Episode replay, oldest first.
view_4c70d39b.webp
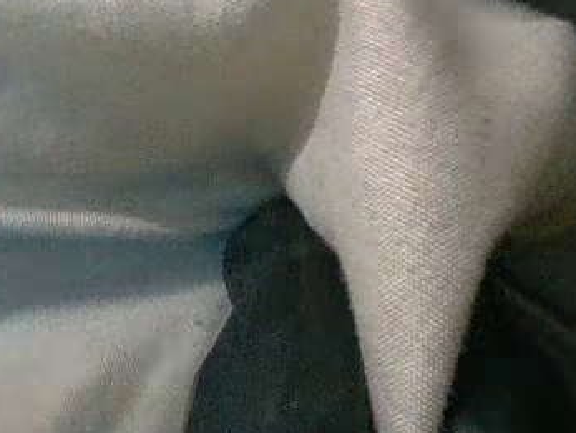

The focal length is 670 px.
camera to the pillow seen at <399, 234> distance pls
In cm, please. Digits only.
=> 5.8
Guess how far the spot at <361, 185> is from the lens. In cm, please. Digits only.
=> 6.1
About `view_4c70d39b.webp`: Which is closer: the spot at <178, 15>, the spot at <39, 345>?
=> spot at <178, 15>
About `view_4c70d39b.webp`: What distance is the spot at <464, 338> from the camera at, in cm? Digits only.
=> 5.7
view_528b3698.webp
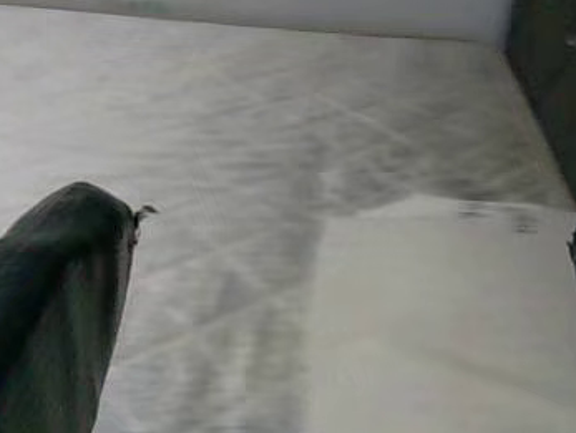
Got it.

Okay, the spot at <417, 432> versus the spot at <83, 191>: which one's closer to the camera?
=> spot at <83, 191>
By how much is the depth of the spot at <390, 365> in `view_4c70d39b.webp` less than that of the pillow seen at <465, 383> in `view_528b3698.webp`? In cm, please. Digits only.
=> 34.3
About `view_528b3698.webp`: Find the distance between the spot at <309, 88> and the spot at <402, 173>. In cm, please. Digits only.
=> 28.2
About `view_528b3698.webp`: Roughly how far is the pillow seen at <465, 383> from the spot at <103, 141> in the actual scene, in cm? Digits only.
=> 67.9
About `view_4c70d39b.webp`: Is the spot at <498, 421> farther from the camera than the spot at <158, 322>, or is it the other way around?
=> spot at <158, 322>
